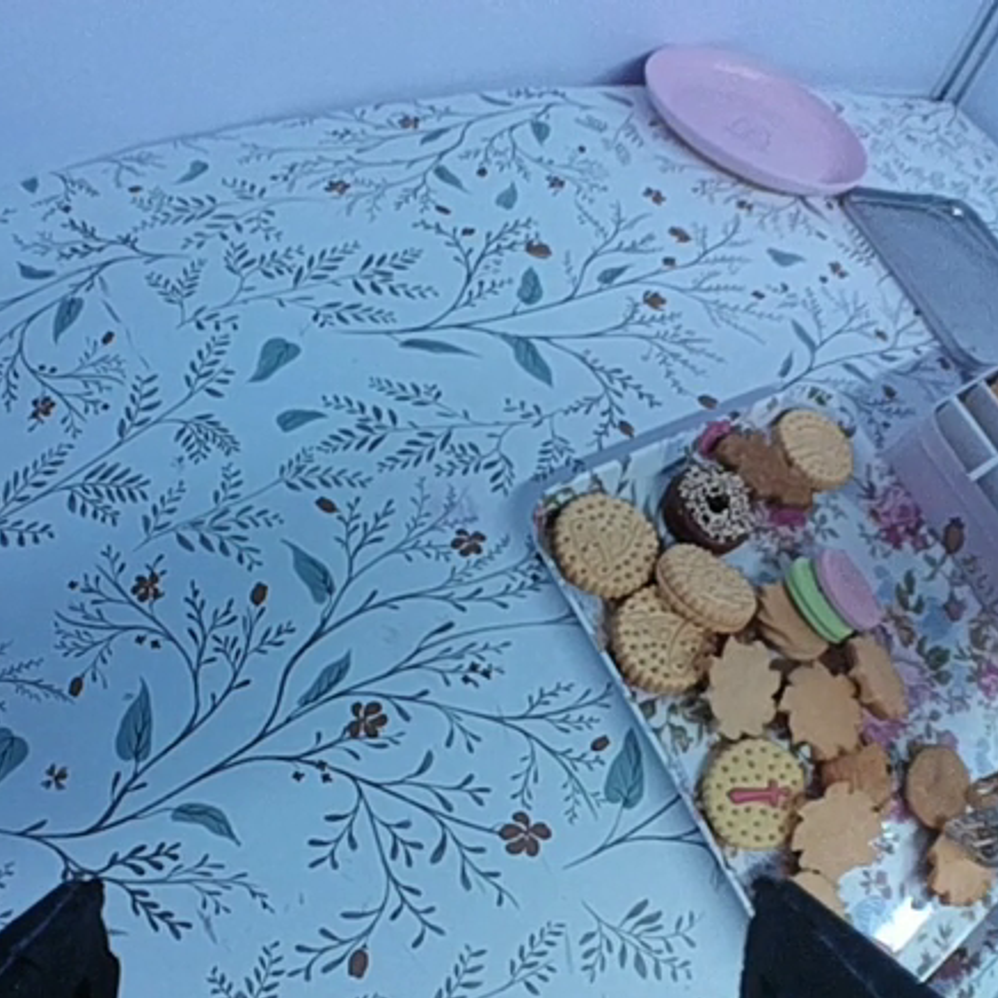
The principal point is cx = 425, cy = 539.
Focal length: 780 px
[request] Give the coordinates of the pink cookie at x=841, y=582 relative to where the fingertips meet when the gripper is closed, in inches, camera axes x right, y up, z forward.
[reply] (7.6, 1.2, 9.3)
